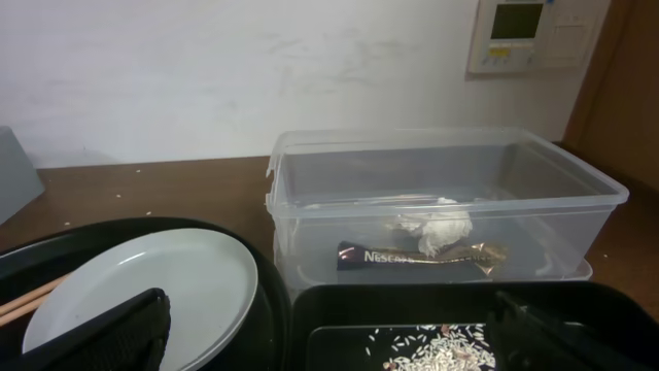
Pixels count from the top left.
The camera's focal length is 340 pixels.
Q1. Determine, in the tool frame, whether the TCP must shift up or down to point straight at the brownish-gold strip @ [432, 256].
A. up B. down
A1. B

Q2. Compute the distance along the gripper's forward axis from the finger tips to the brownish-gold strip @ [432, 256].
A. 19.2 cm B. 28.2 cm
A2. A

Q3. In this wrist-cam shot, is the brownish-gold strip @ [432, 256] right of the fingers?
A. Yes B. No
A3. A

